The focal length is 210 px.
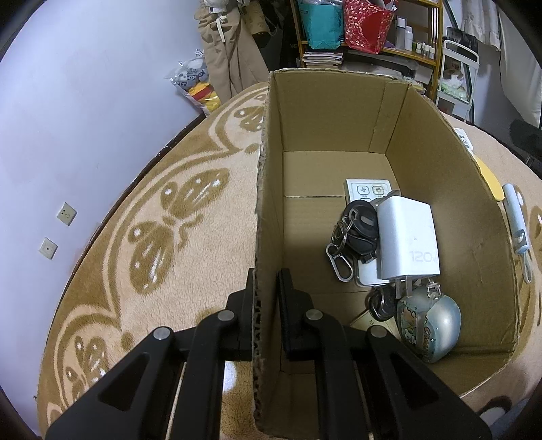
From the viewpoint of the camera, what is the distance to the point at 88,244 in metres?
0.76

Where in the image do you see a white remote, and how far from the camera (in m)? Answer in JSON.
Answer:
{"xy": [368, 191], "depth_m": 0.190}

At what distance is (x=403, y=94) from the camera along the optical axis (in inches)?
5.85

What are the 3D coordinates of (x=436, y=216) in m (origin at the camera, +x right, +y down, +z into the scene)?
(0.141, -0.004, 0.133)

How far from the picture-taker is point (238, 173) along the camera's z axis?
0.887 feet

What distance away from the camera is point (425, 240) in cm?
12.7

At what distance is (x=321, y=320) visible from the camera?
7.2 centimetres

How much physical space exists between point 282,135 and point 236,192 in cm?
8.7

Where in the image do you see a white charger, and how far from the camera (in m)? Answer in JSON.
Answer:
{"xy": [407, 237], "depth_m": 0.130}

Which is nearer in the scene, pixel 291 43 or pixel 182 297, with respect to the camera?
pixel 182 297

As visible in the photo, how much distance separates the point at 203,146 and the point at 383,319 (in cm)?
34.8

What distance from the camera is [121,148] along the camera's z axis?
2.595ft

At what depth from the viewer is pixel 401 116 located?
169mm

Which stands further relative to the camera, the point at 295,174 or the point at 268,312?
the point at 295,174

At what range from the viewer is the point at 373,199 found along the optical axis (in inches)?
7.24

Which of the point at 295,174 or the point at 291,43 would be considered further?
the point at 291,43

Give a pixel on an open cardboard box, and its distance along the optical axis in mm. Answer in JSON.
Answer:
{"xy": [440, 162], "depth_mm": 121}

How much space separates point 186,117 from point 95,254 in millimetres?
1037

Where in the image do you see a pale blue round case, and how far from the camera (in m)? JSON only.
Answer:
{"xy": [430, 328], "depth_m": 0.092}

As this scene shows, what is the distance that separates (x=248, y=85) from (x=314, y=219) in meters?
1.01

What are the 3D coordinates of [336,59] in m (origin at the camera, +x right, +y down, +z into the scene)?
(0.319, -0.757, 0.722)
